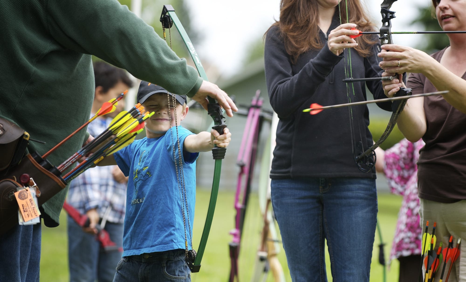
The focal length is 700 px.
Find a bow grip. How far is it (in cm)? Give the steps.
Position in the image: (217, 127)
Edge pixels: (214, 102), (220, 158)
Size in pixels = sqrt((220 - 214)^2 + (158 - 102)^2) = 56 px
True size: about 19.6 cm
Distance = focal length * true size / size in pixels = 700 * 19.6 / 56 = 245.0 cm
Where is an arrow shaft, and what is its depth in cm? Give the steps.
Position in the image: (376, 100)
Edge pixels: (303, 110), (447, 92)
Size in pixels = sqrt((447 - 303)^2 + (110 - 92)^2) = 145 px
True size: about 48.5 cm
Distance = focal length * true size / size in pixels = 700 * 48.5 / 145 = 234.1 cm
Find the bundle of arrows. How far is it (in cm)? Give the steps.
Position in the image: (106, 138)
Edge pixels: (59, 172), (143, 107)
Size in pixels = sqrt((143 - 59)^2 + (172 - 107)^2) = 106 px
True size: about 36.0 cm
Distance = focal length * true size / size in pixels = 700 * 36.0 / 106 = 237.7 cm
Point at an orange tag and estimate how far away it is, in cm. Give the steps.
Position in the image: (26, 204)
Edge pixels: (21, 189), (31, 219)
Size in pixels = sqrt((31 - 21)^2 + (219 - 189)^2) = 32 px
True size: about 9.7 cm
Distance = focal length * true size / size in pixels = 700 * 9.7 / 32 = 212.2 cm
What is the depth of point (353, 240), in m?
2.593
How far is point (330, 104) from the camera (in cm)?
265.5
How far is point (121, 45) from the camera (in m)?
2.248
